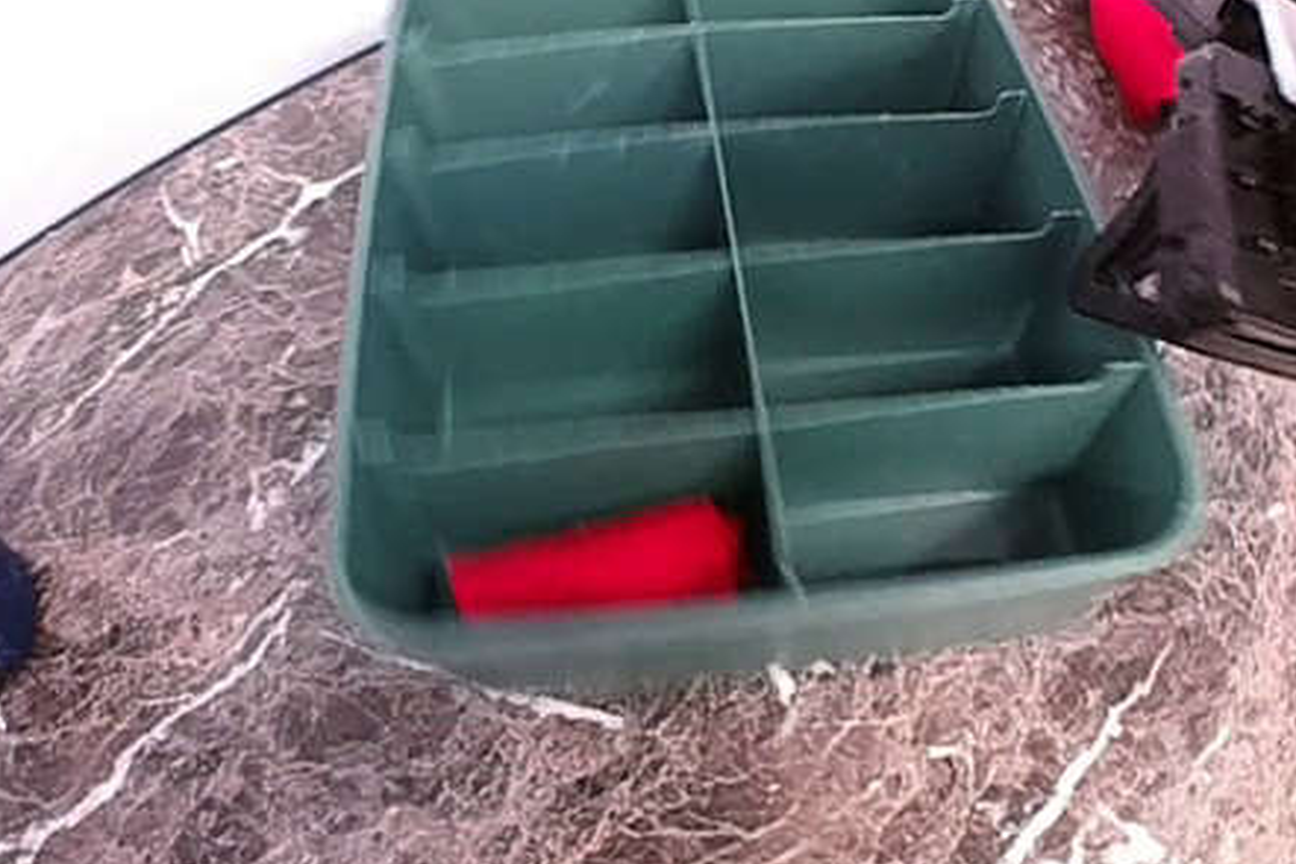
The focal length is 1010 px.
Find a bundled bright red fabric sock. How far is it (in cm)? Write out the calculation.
Pixel: (686, 551)
Opposite edges: (451, 576), (740, 545)
Apparent span = √((740 - 451)² + (576 - 545)²) = 291 px
Actual span ≈ 8.8 cm
Distance = focal length × actual span / apparent span = 1010 × 8.8 / 291 = 30.5 cm
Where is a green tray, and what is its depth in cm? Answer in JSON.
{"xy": [730, 207], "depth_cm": 35.1}
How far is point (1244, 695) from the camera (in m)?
0.299
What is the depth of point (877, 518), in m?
0.323
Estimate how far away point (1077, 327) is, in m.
0.313
